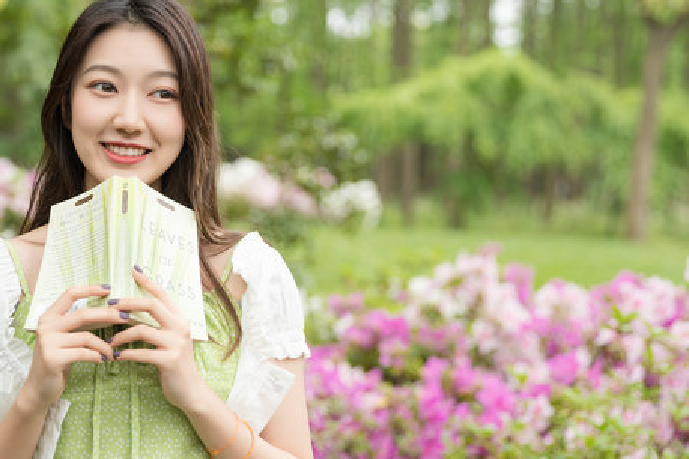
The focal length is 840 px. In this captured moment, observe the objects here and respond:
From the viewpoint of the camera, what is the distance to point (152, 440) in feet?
4.18

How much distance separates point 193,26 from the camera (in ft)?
4.69

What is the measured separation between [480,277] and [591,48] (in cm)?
2437

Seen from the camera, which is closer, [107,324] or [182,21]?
[107,324]

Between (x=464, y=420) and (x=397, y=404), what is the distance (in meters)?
0.27

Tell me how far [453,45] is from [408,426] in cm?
2464

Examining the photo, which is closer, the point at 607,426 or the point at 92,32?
the point at 92,32

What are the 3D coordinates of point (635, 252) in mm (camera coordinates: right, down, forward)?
(3268, 251, 9654)

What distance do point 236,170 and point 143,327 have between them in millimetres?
4635

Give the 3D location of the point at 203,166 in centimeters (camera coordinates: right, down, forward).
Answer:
(-24, -11, 145)

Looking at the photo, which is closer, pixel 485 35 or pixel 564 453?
pixel 564 453

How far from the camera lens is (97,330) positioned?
1.26 metres

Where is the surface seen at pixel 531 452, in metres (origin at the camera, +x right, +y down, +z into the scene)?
(0.48, 0.57, 2.21)

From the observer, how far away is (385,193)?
22112 millimetres

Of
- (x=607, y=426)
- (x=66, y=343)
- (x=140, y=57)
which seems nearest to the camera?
(x=66, y=343)

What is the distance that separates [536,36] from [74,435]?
27.8 meters

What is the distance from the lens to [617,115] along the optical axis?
50.7 feet

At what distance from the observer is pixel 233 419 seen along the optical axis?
1.24 metres

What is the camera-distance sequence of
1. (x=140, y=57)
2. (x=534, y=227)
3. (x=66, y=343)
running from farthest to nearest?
(x=534, y=227), (x=140, y=57), (x=66, y=343)

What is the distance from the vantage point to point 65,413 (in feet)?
4.11

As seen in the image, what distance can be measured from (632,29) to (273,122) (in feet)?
37.7

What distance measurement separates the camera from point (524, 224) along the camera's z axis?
1547 centimetres

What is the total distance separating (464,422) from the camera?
91.1 inches
